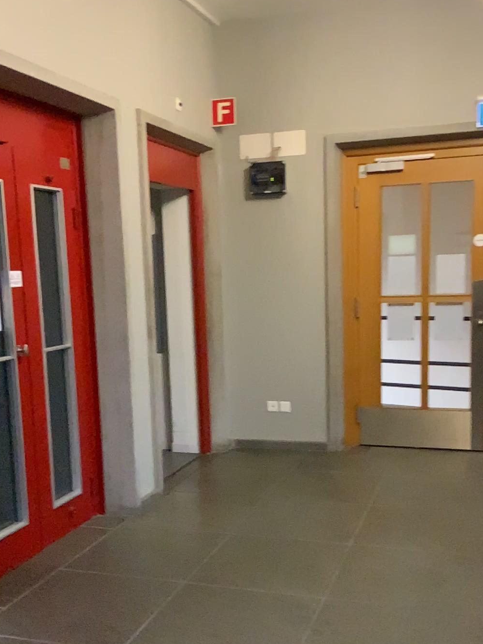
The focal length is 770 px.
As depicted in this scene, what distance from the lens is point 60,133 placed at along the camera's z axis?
4.31m

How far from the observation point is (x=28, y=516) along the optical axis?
393cm

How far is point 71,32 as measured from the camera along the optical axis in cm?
401

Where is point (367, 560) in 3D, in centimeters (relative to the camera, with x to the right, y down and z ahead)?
(64, 120, 380)

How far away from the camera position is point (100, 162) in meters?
4.46

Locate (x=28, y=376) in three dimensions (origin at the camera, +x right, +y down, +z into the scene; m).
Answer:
(-1.11, 0.28, 3.98)

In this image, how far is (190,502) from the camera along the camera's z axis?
15.9ft

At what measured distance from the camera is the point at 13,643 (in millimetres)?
3061

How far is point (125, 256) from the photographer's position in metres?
4.53

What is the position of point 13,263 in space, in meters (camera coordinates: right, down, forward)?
(-1.15, -0.29, 3.89)

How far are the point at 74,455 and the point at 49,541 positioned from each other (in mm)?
656

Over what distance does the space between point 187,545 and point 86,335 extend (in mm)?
1382

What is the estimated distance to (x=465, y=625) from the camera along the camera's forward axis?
121 inches

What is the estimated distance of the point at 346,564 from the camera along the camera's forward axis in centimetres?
376
